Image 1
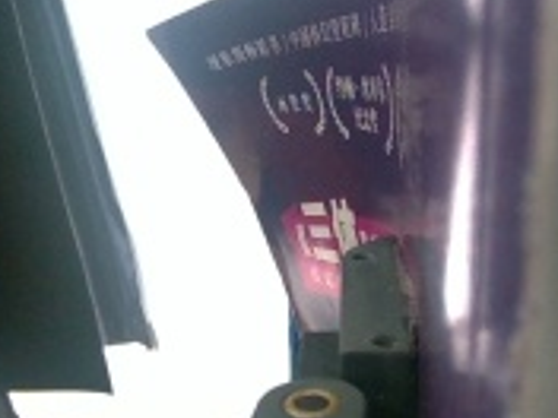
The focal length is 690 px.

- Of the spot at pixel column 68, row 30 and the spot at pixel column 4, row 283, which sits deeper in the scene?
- The spot at pixel column 68, row 30
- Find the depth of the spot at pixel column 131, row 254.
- 6.7 ft
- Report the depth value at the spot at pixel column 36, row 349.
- 5.2 ft
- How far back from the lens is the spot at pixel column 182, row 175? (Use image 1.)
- 6.3 ft
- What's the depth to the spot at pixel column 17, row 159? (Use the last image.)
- 4.8 ft
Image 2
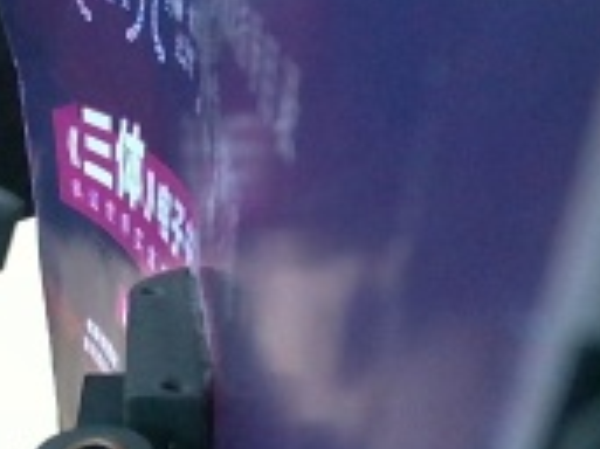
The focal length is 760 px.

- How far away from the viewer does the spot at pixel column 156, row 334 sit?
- 0.3 ft
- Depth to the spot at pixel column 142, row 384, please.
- 0.3 ft
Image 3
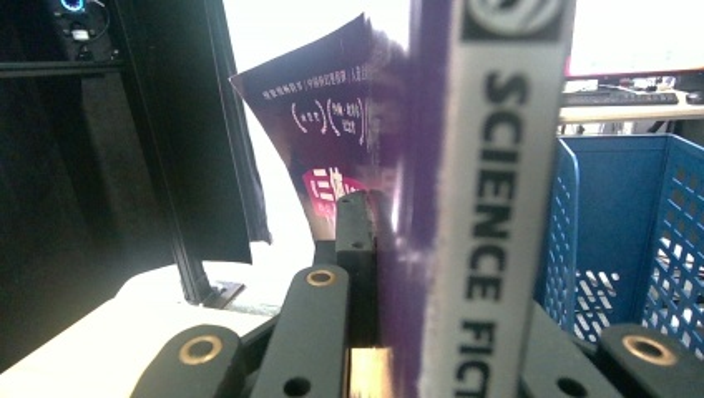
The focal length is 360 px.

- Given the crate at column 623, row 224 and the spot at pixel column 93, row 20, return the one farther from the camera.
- The spot at pixel column 93, row 20
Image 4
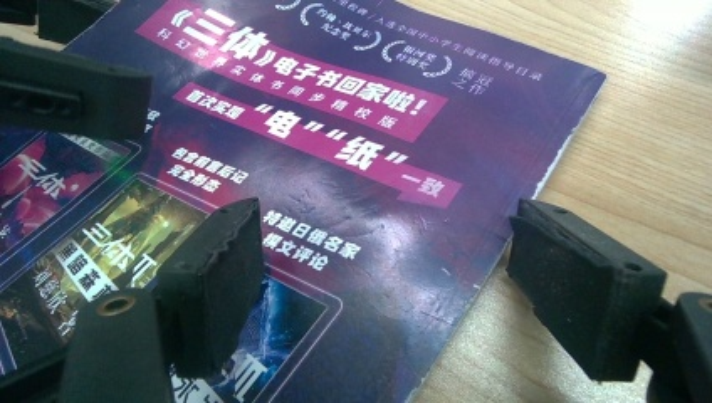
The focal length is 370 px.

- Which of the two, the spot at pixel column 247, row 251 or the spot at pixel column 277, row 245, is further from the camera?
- The spot at pixel column 277, row 245
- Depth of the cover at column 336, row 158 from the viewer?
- 0.4 ft
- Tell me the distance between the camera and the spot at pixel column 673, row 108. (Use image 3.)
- 4.1 ft
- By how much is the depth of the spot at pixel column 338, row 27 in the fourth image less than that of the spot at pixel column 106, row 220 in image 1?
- 6.0 ft
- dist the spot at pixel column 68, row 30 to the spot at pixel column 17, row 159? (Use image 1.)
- 1.8 ft
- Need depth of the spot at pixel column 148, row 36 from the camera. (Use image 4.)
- 0.5 ft
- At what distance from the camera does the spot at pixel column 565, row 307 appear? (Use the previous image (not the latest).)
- 0.9 ft
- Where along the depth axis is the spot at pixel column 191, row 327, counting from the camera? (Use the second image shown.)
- 0.3 ft
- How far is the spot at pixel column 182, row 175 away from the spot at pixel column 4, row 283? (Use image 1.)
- 1.8 ft
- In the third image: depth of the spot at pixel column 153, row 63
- 4.5 ft
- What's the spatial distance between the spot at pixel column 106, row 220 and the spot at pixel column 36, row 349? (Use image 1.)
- 1.6 ft
